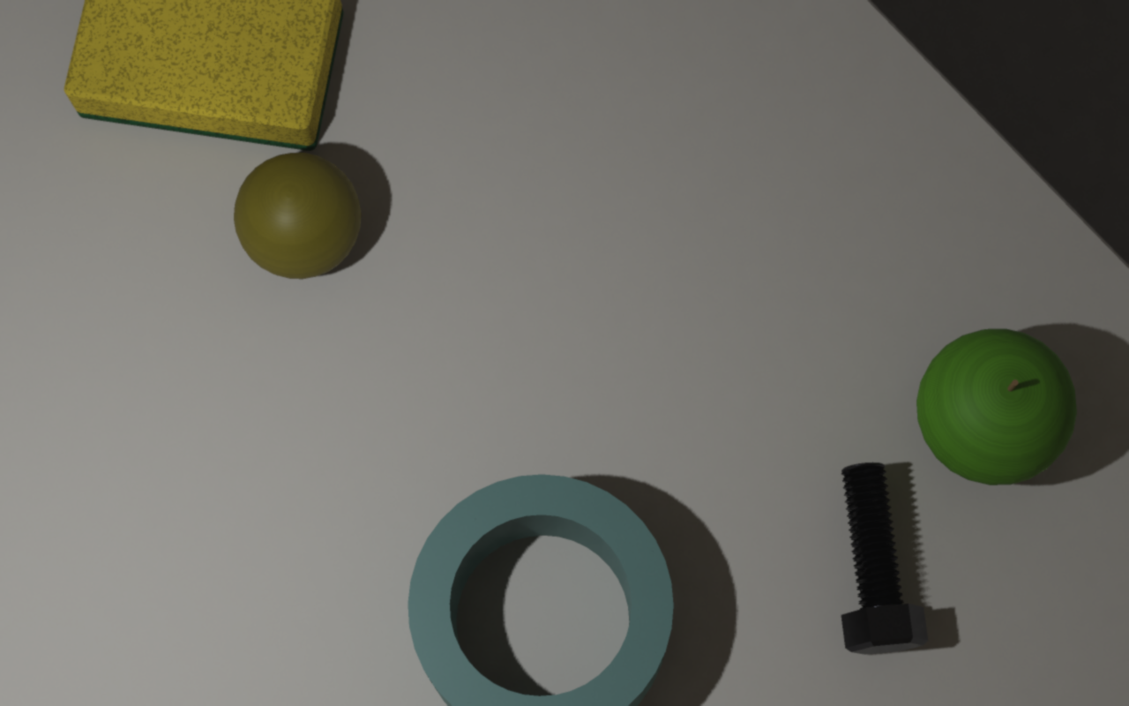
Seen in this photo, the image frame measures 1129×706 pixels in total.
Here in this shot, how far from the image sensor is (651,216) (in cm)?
96.7

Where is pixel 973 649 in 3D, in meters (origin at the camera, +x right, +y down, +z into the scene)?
(0.179, 0.130, 0.913)

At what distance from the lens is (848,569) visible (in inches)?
36.32

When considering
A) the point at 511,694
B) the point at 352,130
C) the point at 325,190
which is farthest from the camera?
the point at 352,130

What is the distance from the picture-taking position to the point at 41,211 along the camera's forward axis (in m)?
0.971

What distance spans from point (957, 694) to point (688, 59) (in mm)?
318

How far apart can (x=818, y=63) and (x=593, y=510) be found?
9.97 inches

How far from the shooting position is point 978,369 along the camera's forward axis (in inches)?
34.80

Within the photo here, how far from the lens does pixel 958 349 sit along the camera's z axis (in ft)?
2.939

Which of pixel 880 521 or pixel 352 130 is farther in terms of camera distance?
pixel 352 130

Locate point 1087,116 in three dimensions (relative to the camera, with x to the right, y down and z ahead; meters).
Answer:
(0.406, -0.184, 1.618)

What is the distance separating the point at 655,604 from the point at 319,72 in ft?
0.953

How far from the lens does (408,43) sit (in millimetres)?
992

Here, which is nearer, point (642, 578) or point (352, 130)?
point (642, 578)

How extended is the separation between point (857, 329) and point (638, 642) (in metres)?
0.187

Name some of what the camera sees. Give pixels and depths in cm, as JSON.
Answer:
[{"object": "ball", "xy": [297, 215], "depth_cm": 91.1}]

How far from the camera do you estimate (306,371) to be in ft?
3.113

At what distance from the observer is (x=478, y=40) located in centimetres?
99.2
